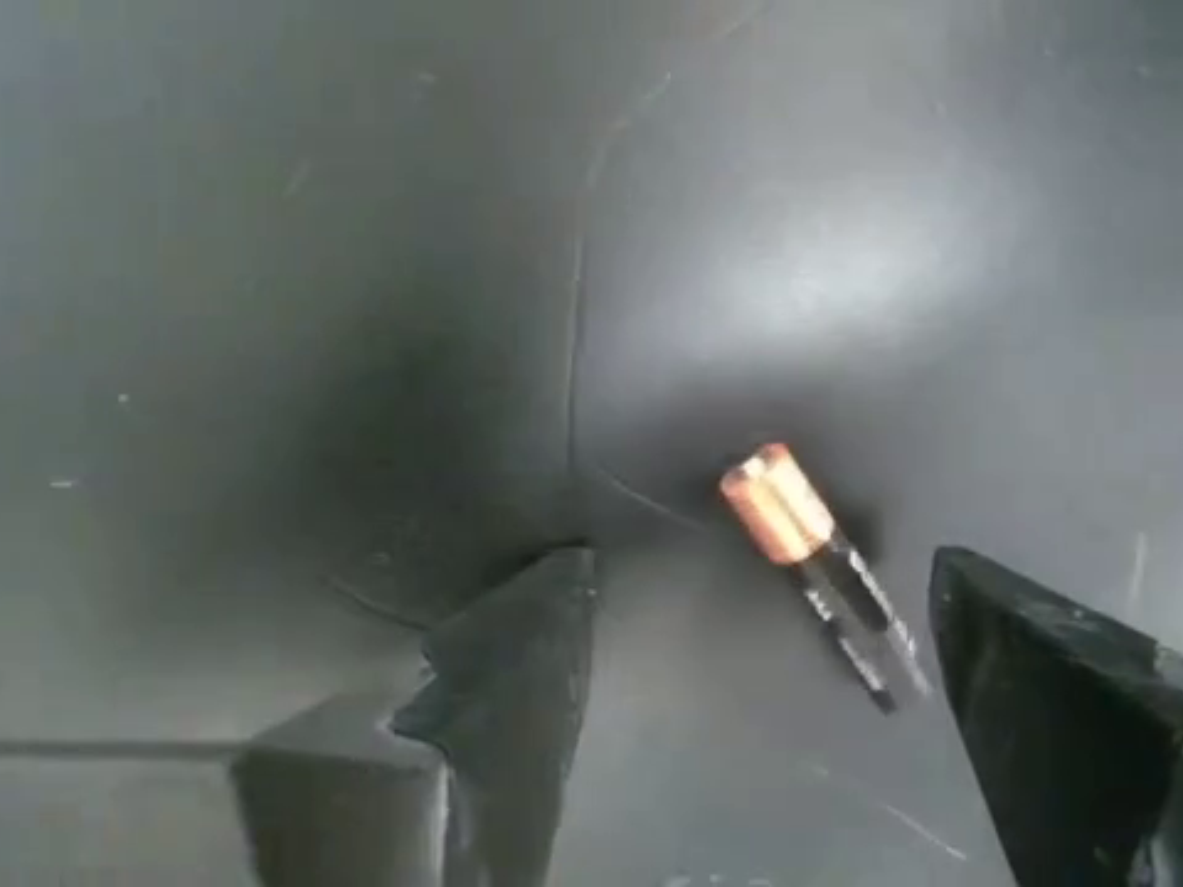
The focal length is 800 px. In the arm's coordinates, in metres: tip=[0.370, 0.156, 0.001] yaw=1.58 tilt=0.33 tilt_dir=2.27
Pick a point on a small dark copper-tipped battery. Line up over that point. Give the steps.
Small dark copper-tipped battery: at (817, 565)
Going straight down, the gripper lands at: (748, 579)
Gap right in the picture ≈ 0.008 m
Gap up in the picture ≈ 0.002 m
Picture right, in the arm's axes = (cos(yaw), sin(yaw)) = (cos(1.58), sin(1.58)) = (-0.009, 1.000)
Picture up, in the arm's axes = (-sin(yaw), cos(yaw)) = (-1.000, -0.009)
Move = gap right × picture right + gap up × picture up = 0.008 × (-0.009, 1.000) + 0.002 × (-1.000, -0.009) = (-0.002, 0.008) m
Target = tip + move = (0.370, 0.156) + (-0.002, 0.008) = (0.368, 0.164) m
Length of the move = √((-0.002)² + 0.008²) = 0.008 m
Already lined up (within 0.02 m)? 0.008 < 0.02, so yes
